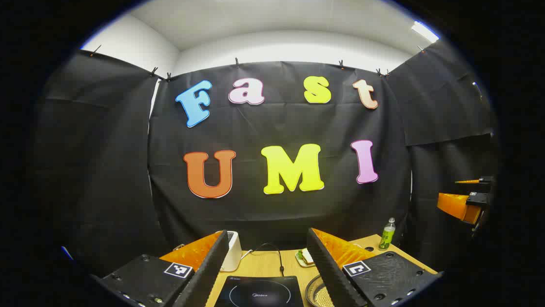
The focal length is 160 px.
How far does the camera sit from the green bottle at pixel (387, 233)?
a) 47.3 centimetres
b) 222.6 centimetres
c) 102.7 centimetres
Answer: a) 47.3 centimetres
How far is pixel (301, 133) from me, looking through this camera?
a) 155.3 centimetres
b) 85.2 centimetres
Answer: b) 85.2 centimetres
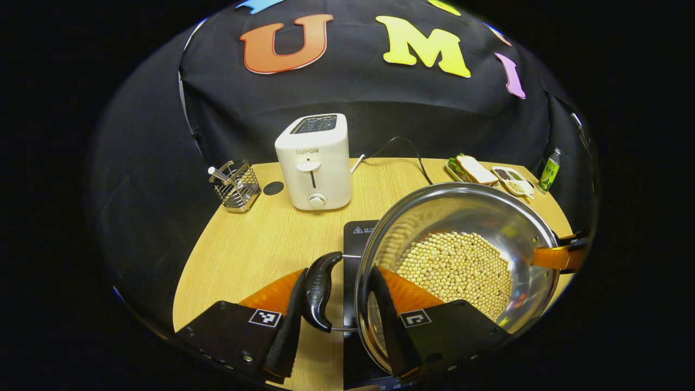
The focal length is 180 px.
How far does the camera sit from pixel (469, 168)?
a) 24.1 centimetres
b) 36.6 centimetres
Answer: b) 36.6 centimetres
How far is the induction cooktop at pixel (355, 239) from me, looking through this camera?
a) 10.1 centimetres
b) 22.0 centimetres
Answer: b) 22.0 centimetres
